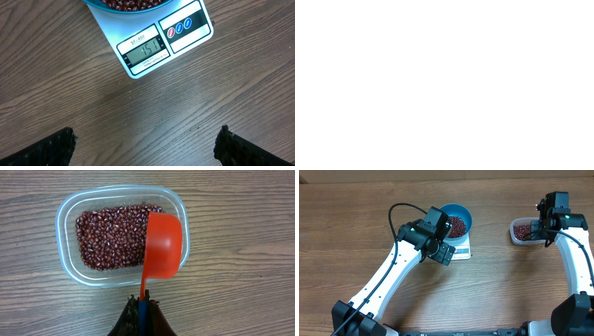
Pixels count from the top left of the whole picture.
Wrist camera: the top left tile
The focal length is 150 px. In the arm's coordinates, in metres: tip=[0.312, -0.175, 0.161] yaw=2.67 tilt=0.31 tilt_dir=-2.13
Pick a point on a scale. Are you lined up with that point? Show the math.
Scale: at (184, 39)
Spot straight below the gripper: (145, 88)
Offset right in the image ≈ 0.062 m
Offset up in the image ≈ 0.082 m
Image right, in the arm's axes = (cos(yaw), sin(yaw)) = (cos(2.67), sin(2.67)) = (-0.891, 0.454)
Image up, in the arm's axes = (-sin(yaw), cos(yaw)) = (-0.454, -0.891)
Move = offset right · image right + offset up · image up = 0.062 · (-0.891, 0.454) + 0.082 · (-0.454, -0.891) = (-0.092, -0.045) m
New position = tip + move = (0.312, -0.175) + (-0.092, -0.045) = (0.220, -0.220) m
Length of the move = √((-0.092)² + (-0.045)²) = 0.102 m
Lined up (within 0.02 m)? 0.102 ≥ 0.02, so no
